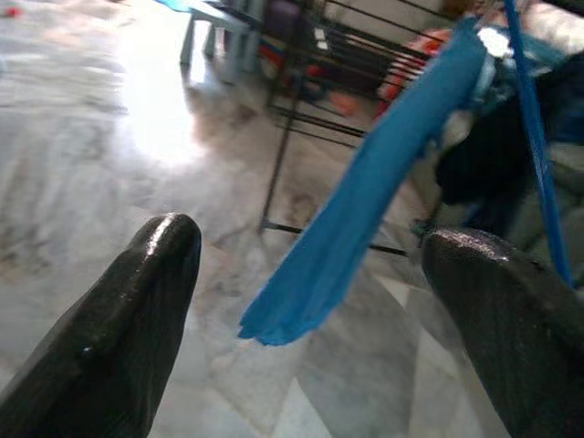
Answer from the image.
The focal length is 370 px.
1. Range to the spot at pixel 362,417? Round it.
Approx. 89 centimeters
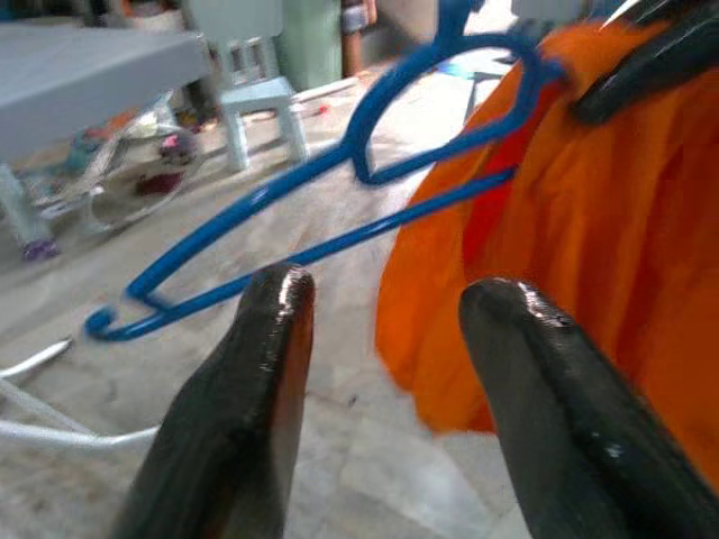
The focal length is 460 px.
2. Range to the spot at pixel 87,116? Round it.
Approx. 42 centimeters
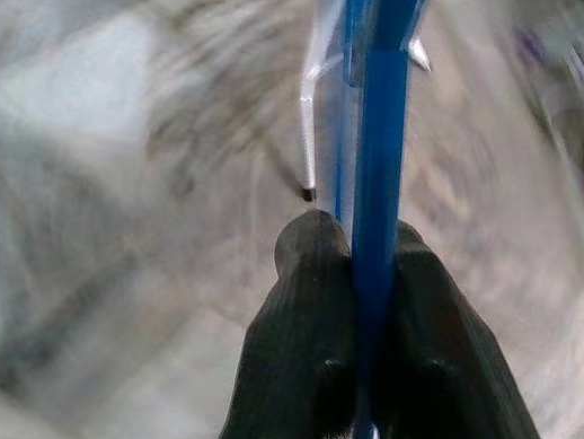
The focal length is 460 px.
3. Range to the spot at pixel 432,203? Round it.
Approx. 111 centimeters
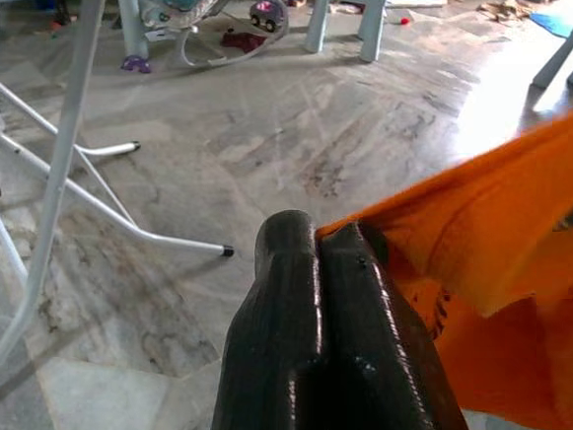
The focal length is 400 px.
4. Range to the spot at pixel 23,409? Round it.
Approx. 73 centimeters
